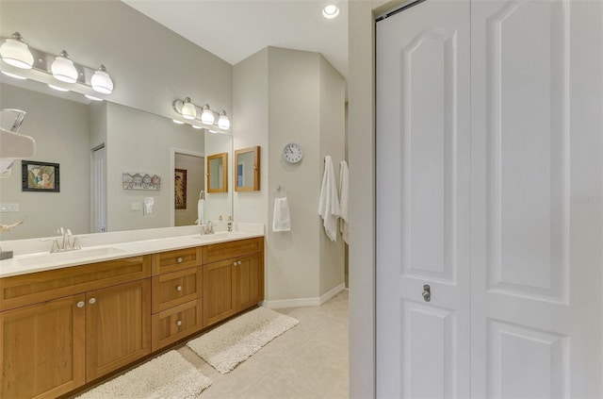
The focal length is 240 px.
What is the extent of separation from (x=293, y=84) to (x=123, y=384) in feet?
10.1

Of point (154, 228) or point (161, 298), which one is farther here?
point (154, 228)

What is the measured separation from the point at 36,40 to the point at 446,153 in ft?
9.06

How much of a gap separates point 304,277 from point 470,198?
2246 millimetres

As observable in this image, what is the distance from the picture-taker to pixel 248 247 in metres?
2.66

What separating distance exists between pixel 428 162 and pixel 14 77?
8.76 feet

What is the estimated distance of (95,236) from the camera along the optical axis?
1958 mm

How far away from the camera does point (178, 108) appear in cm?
258

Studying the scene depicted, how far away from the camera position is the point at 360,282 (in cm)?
112

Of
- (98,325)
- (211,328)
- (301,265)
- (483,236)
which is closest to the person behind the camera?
(483,236)

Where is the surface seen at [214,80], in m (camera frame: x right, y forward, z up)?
(-1.08, 2.93, 1.47)

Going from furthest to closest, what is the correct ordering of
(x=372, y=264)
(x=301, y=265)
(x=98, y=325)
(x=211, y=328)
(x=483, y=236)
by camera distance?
1. (x=301, y=265)
2. (x=211, y=328)
3. (x=98, y=325)
4. (x=372, y=264)
5. (x=483, y=236)

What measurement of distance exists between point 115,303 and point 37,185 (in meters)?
1.04

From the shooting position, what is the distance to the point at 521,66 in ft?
2.70

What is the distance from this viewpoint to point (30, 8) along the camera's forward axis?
5.50 ft

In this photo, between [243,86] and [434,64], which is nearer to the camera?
[434,64]

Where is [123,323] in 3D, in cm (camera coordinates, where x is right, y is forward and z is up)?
(-123, 164, -86)

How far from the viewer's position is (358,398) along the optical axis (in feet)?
3.67

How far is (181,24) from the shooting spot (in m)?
2.41

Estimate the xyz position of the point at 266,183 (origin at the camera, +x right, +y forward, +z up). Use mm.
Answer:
(-414, 2781, 188)

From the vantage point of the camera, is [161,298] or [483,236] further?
[161,298]

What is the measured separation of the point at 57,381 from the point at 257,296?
5.34 ft

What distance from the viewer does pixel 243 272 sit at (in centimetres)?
258
